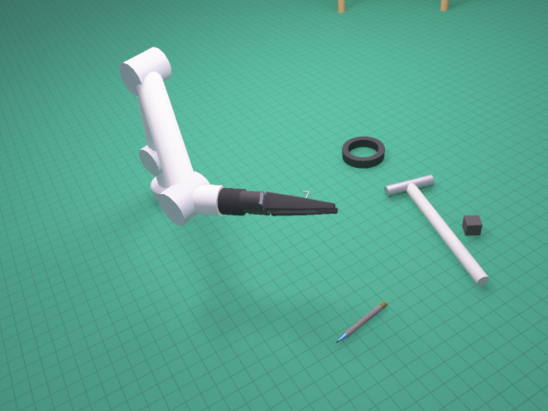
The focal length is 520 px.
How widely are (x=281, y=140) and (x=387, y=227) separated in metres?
0.433

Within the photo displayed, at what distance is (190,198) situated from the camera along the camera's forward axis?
93.8cm

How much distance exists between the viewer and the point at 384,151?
1315 mm

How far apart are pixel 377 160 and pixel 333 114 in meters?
0.270

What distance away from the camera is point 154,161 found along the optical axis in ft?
3.904

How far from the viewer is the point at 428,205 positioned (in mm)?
1147

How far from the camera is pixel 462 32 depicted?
1819 mm

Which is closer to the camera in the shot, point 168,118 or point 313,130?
point 168,118

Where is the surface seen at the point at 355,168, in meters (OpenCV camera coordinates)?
(0.202, -0.092, 1.310)

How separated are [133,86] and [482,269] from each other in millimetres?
776

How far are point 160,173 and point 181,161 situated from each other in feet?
0.865

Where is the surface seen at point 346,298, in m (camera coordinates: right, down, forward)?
(0.138, 0.178, 1.011)

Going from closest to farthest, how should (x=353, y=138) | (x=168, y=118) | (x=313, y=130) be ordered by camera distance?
(x=168, y=118) < (x=353, y=138) < (x=313, y=130)

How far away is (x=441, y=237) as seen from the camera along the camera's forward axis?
1.093 m

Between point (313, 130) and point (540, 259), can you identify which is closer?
point (540, 259)

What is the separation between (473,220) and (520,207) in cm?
13.8

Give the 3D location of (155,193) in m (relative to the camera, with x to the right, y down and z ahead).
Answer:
(-0.293, -0.030, 1.267)

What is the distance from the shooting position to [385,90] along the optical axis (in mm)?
1580

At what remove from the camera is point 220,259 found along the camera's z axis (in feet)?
3.668

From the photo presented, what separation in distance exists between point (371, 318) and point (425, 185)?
39.2 centimetres

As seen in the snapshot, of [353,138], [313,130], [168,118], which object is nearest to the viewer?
[168,118]

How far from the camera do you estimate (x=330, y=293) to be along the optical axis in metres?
1.024
